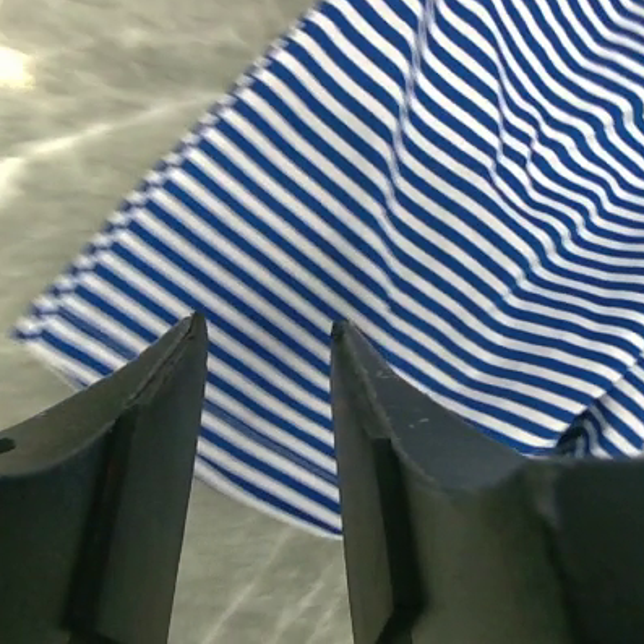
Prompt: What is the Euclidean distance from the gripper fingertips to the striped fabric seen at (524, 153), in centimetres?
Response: Approx. 18.3 centimeters.

